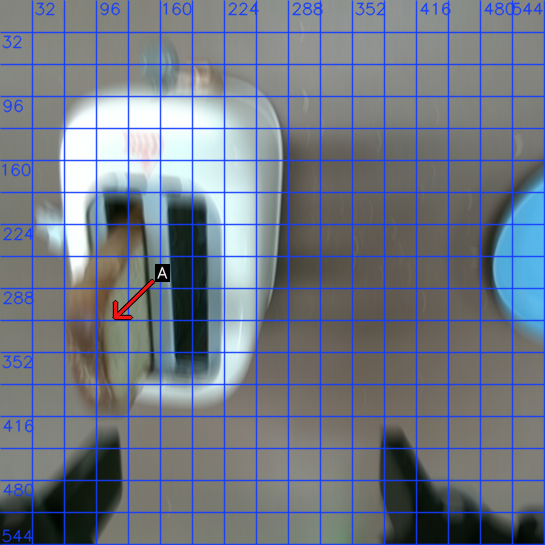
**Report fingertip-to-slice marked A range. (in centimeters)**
About 12.5 centimetres from the slice marked A.

